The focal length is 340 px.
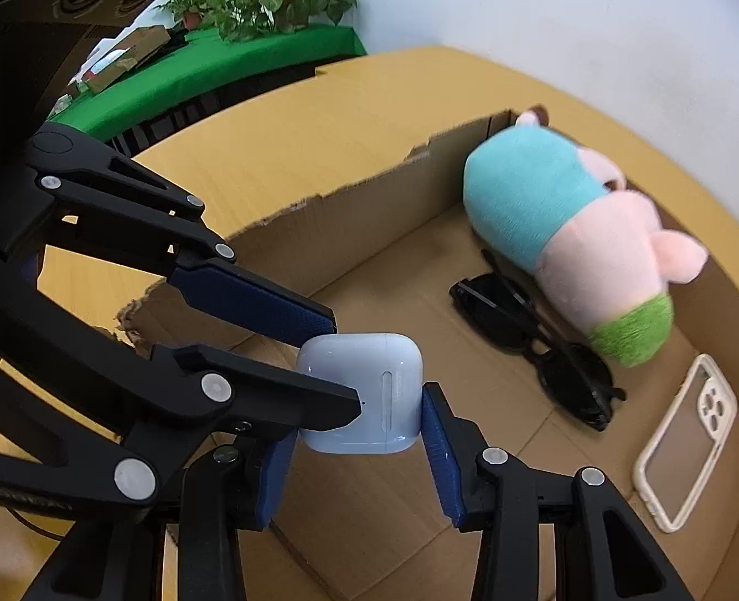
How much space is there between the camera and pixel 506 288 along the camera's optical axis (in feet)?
0.724

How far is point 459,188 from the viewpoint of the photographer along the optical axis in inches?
10.77

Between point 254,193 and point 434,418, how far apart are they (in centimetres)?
29.0

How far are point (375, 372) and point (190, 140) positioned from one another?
457 millimetres

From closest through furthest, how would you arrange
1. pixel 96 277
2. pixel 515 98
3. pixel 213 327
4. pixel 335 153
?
pixel 213 327 < pixel 96 277 < pixel 335 153 < pixel 515 98

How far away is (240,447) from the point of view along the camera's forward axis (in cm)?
8.0

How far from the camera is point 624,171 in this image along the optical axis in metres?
0.366

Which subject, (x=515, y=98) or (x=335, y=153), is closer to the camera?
(x=335, y=153)

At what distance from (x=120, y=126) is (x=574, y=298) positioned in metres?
0.966

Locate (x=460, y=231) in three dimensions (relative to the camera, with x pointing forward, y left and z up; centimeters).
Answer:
(27.0, -7.5, 5.6)

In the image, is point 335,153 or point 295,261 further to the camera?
point 335,153

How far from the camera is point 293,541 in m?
0.148

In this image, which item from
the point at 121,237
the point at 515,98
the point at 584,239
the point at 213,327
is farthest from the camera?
the point at 515,98

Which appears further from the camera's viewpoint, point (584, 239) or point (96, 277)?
point (96, 277)

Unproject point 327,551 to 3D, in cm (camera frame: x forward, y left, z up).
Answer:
(14.5, 2.1, -13.4)

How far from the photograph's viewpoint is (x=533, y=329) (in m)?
0.203

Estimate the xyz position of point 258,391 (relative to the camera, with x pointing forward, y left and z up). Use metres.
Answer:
(0.078, 0.027, -0.022)

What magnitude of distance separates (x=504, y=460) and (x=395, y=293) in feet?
0.559

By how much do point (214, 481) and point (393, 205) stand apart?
8.08 inches

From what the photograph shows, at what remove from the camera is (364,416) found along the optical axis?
0.346 ft

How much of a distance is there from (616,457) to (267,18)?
51.63 inches

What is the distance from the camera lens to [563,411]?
186 mm

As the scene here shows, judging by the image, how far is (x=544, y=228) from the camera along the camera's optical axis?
185mm
